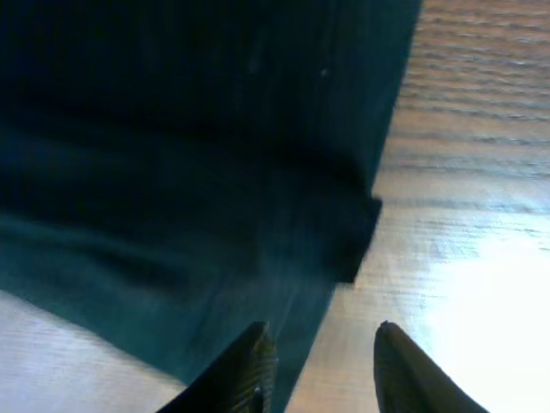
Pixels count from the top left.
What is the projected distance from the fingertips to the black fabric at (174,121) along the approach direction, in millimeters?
39 millimetres

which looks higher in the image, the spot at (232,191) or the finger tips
The spot at (232,191)

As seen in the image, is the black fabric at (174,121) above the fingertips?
Yes

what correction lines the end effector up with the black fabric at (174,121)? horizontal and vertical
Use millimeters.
Left by 44 millimetres; up by 48 millimetres

